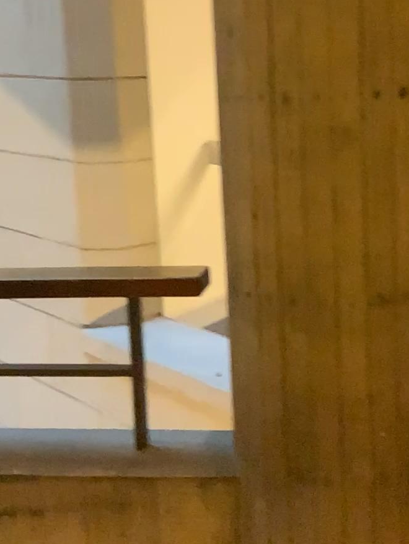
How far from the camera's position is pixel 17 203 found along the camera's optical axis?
199 inches

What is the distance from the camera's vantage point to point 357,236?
1988 millimetres

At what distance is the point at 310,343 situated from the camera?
2.07m

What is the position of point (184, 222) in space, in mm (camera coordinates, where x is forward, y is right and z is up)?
(4820, -95, 242)

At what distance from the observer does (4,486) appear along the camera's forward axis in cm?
247

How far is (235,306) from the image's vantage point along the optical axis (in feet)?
7.07

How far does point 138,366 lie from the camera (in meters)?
2.79

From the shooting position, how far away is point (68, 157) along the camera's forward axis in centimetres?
464

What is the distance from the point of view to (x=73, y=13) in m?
4.45

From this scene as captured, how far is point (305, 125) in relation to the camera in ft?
6.41
